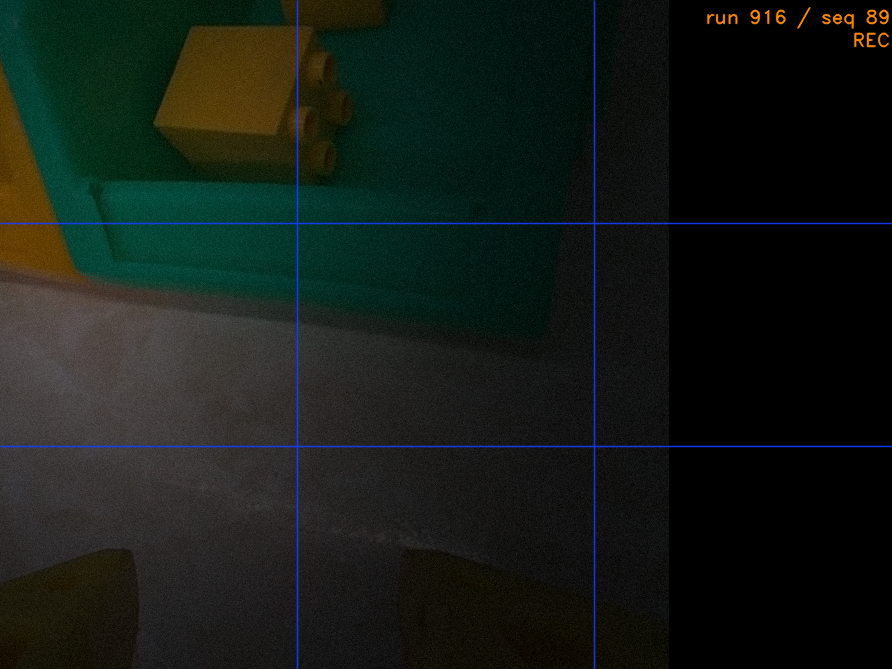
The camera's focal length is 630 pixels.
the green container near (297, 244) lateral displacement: right 0.7 cm
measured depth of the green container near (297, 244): 13.8 cm
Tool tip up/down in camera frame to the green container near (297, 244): up
